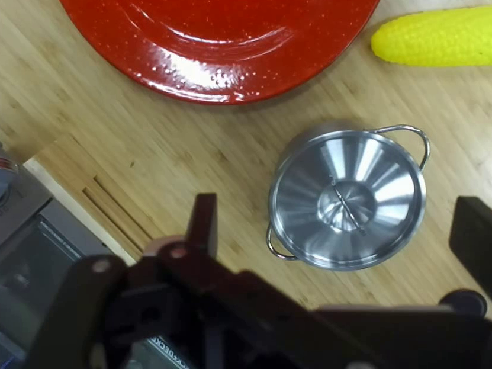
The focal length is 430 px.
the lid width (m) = 0.12
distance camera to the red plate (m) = 0.34
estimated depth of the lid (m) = 0.33
